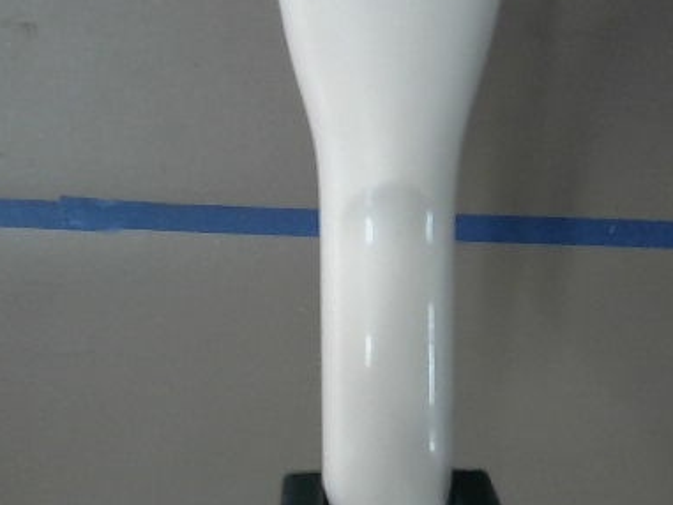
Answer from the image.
Query: Give the range difference of the point at column 301, row 401 relative to the point at column 382, row 82. (in inches)
Result: 5.8 in
Query: need distance the point at column 656, row 85 to the point at column 301, row 401
(in inches)
Result: 6.1 in
Query: Tell me the distance from the viewpoint to the point at column 668, row 475. (in inches)
Result: 12.1 in
Query: distance camera the point at column 656, row 85
(in inches)
Result: 9.3 in
Query: Which one is more in the foreground, the point at column 652, row 424 or the point at column 225, row 120?
Result: The point at column 225, row 120
Query: Give me the range from the camera to the point at column 368, row 255. (in inches)
Result: 5.6 in
